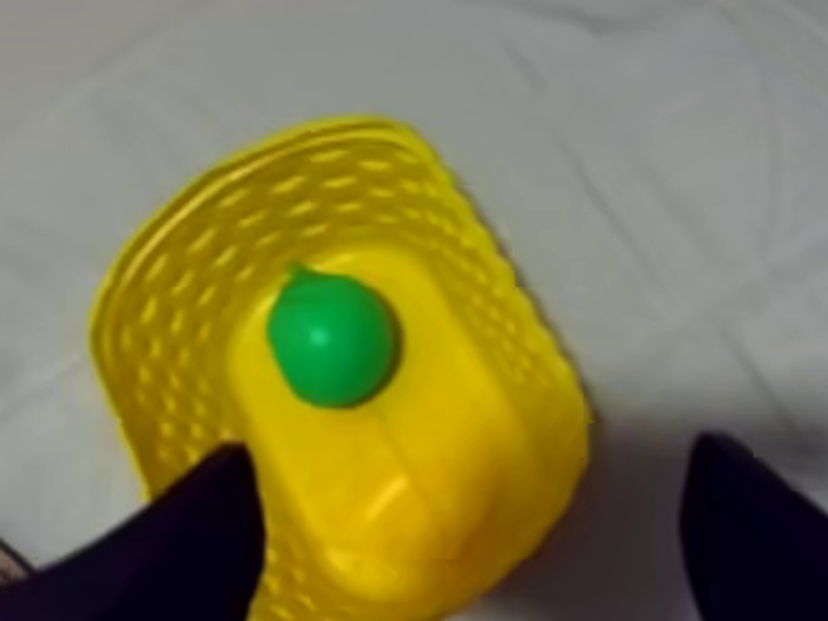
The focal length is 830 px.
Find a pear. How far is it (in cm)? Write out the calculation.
Pixel: (335, 339)
Edge pixels: (273, 306), (390, 376)
Apparent size = √((390 − 273)² + (376 − 306)²) = 136 px
Real size ≈ 6.7 cm
Depth = focal length × real size / apparent size = 830 × 6.7 / 136 = 40.9 cm
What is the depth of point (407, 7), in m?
0.49
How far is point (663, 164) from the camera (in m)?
0.43
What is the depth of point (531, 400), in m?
0.38
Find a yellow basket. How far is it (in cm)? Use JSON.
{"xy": [192, 262], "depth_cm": 38.5}
